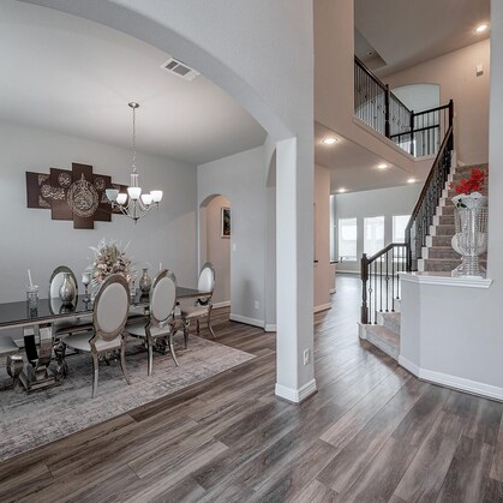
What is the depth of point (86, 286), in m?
3.52
